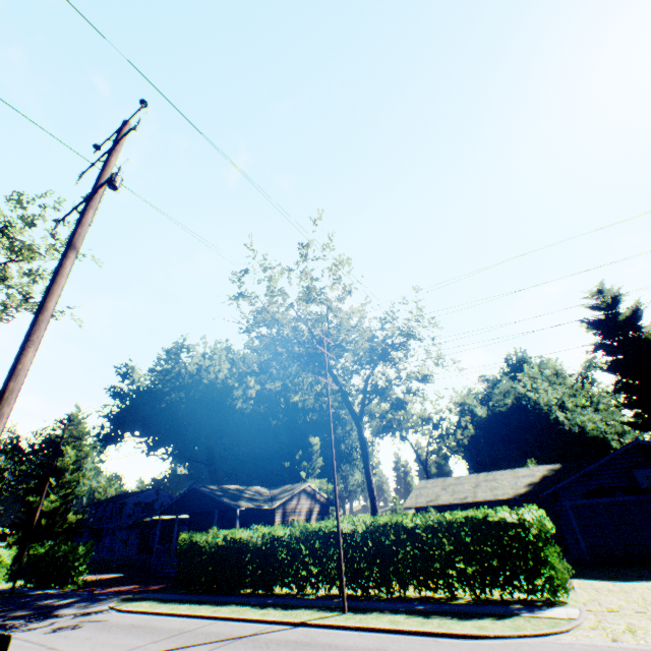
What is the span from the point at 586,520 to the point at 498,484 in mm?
8218

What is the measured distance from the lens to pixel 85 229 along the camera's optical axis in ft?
21.0

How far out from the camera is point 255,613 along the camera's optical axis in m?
12.8

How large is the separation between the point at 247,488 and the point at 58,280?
3391 centimetres

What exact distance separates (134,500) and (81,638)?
174 feet

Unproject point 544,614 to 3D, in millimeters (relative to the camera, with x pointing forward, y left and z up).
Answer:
(10000, -6734, -8891)

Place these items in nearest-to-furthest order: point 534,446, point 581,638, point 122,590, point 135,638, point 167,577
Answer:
point 581,638, point 135,638, point 122,590, point 167,577, point 534,446

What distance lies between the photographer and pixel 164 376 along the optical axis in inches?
2361

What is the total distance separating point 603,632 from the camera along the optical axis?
8.55 metres

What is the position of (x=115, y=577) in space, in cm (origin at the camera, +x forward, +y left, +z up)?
(2873, 1854, -2222)

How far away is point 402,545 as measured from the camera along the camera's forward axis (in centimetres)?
1399

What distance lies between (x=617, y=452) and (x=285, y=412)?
42969 millimetres

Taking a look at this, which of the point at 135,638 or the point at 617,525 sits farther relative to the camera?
the point at 617,525

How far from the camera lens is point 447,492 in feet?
90.0

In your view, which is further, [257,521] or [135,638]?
[257,521]

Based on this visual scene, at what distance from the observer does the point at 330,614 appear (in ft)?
38.8

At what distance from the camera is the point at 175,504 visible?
30953 millimetres

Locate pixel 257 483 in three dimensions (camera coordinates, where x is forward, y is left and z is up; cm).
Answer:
(6325, 1314, -3074)

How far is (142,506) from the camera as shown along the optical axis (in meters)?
56.4

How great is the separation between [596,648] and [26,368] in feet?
43.5

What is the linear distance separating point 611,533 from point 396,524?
42.7 feet

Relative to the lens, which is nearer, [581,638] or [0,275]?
[581,638]

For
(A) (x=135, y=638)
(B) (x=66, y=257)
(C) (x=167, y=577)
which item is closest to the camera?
(B) (x=66, y=257)
